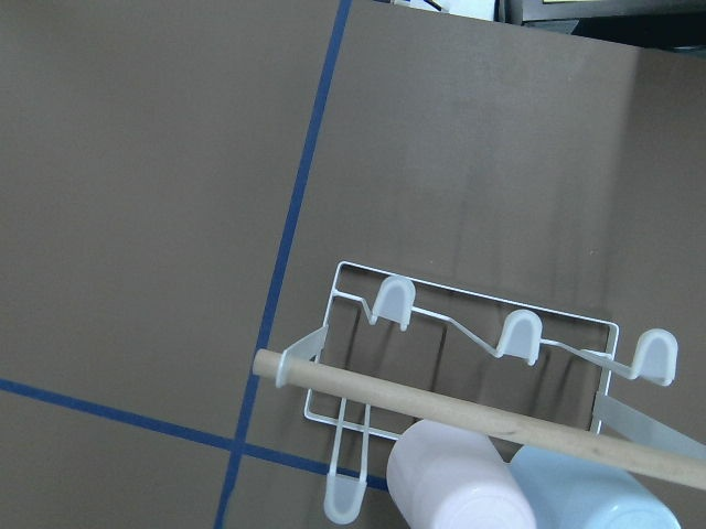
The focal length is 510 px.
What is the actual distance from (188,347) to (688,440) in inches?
14.38

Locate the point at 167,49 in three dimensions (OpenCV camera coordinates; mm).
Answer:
(-168, -192, 457)

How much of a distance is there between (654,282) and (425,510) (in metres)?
0.274

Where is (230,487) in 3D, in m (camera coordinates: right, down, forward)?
(-0.105, 0.190, 0.430)

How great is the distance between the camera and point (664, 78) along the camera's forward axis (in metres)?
0.419

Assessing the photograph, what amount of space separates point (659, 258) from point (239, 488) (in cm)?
39.4

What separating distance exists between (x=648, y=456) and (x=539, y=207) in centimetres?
23.0

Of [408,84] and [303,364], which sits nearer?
[303,364]

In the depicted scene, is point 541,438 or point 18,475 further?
point 18,475

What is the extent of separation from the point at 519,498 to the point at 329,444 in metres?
0.198

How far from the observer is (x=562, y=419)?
409 millimetres

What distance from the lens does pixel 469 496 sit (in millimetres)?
259

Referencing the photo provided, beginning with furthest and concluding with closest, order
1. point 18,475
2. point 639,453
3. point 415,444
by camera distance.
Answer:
point 18,475, point 415,444, point 639,453

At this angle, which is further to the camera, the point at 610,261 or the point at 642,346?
the point at 610,261

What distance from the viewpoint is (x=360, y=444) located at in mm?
424

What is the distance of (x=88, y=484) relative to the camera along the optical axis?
0.440m

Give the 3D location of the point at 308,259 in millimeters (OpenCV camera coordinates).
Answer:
(-39, -3, 436)

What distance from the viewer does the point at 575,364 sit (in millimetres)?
410

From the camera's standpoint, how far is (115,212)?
453 millimetres

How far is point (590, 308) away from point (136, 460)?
15.85 inches

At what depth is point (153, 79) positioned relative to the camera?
0.457m

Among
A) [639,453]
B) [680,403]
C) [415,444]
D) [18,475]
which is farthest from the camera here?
[18,475]

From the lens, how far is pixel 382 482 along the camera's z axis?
0.420 meters
